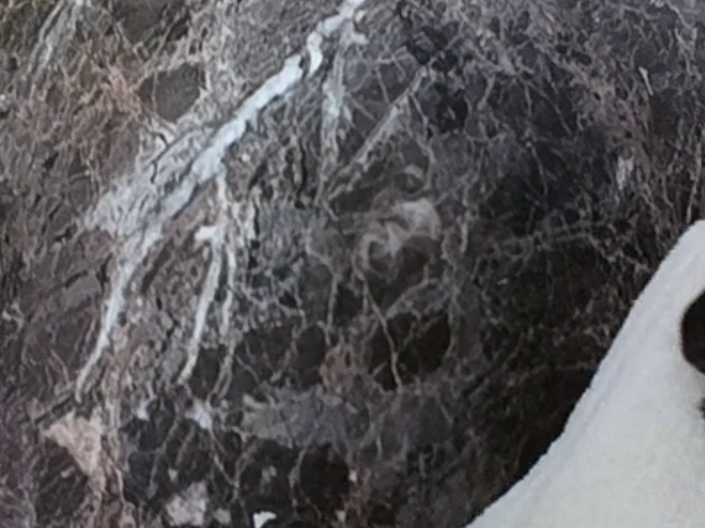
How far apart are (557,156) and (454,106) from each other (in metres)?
0.027

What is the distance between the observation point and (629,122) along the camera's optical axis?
0.140 m

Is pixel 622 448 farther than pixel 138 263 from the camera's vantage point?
No

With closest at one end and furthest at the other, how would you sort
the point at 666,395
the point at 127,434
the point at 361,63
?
the point at 666,395 → the point at 127,434 → the point at 361,63

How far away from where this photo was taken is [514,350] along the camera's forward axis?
12.7 centimetres

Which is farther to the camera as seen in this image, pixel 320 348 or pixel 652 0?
pixel 652 0

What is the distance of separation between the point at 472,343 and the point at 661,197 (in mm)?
60

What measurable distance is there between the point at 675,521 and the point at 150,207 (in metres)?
0.123

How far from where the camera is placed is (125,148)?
0.140 m

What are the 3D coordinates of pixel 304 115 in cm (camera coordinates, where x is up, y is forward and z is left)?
(3.5, 14.1, 1.2)

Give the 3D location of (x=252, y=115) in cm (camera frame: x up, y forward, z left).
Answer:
(3.5, 14.2, 2.4)

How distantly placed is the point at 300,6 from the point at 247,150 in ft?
0.141

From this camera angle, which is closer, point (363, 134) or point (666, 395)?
point (666, 395)

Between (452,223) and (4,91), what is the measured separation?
0.409 ft

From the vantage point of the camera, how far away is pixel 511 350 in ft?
0.416

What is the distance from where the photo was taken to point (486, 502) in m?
0.119

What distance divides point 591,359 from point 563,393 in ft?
0.033

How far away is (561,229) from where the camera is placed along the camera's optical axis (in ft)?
0.437

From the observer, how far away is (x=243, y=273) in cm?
13.2

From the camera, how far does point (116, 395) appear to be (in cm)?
12.6

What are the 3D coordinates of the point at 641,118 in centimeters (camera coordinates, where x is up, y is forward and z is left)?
(3.7, 14.0, -7.3)

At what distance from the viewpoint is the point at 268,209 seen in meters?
0.136

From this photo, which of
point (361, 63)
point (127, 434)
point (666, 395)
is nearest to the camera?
point (666, 395)
